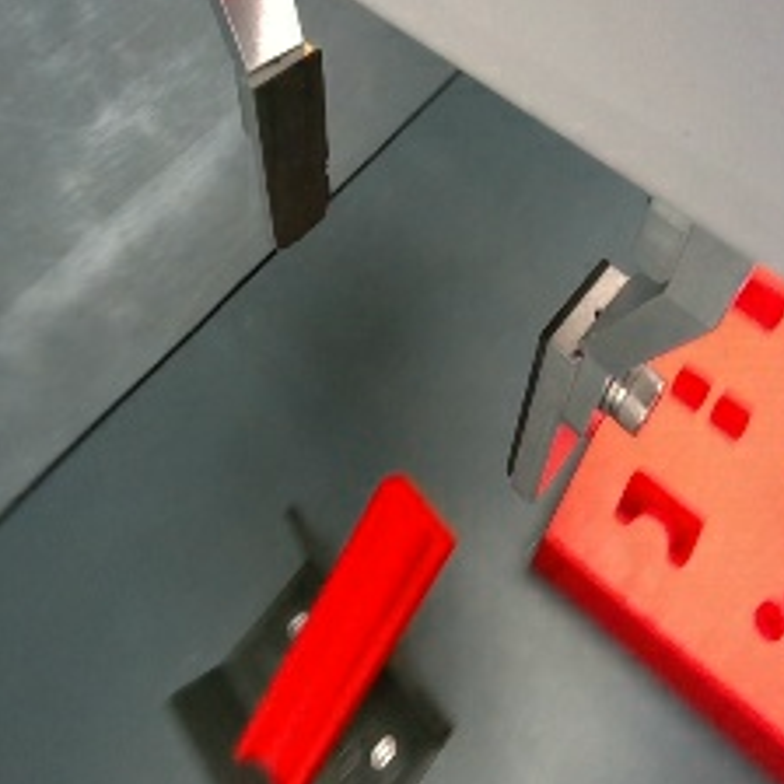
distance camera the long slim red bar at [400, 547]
Its depth is about 10.4 inches.
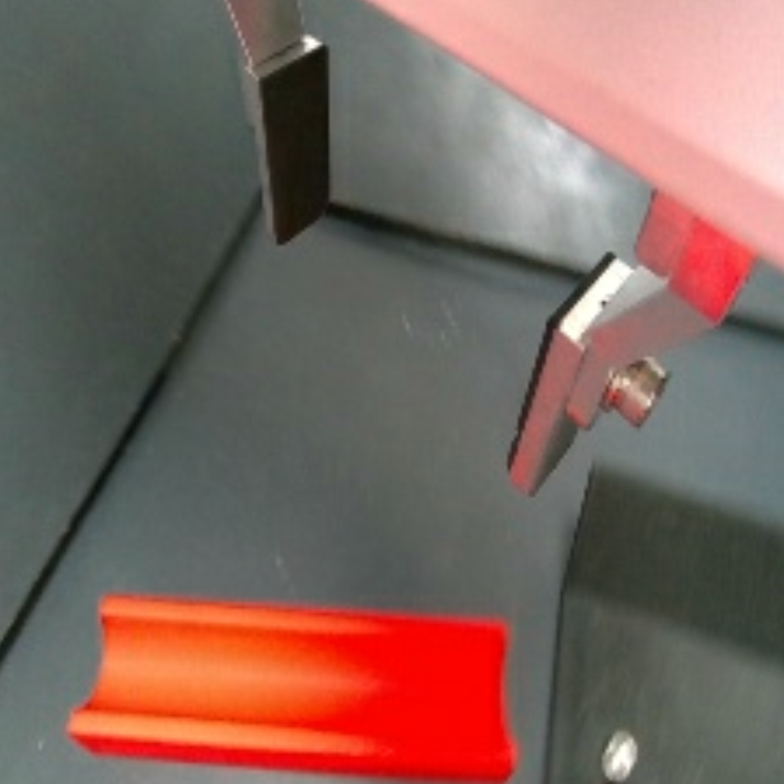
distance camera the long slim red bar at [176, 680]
Its depth is about 7.8 inches.
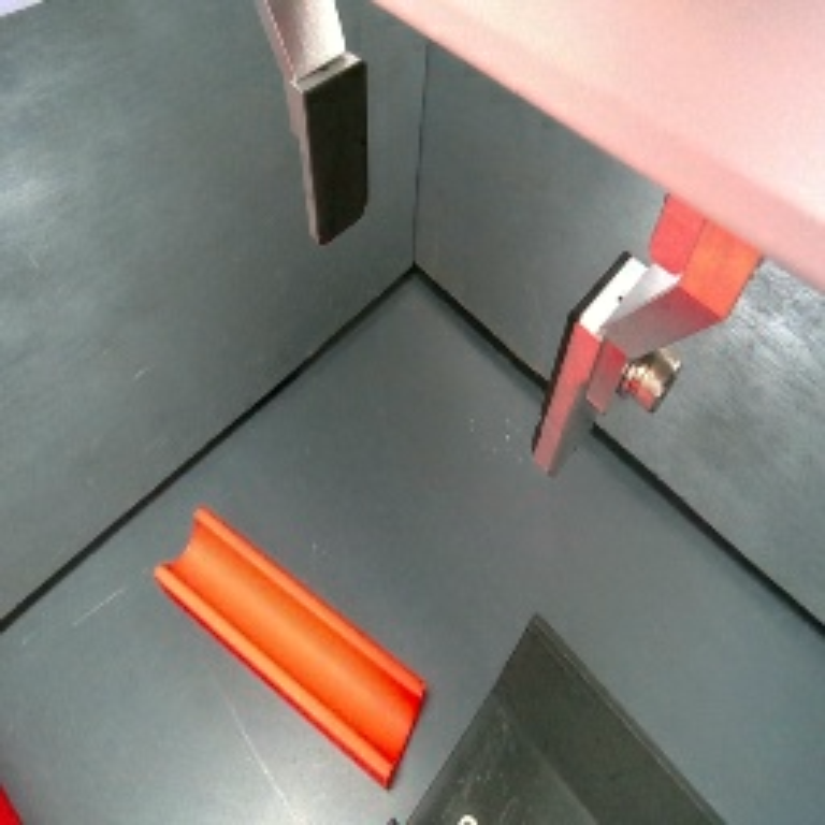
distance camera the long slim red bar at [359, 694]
Its depth is about 10.0 inches.
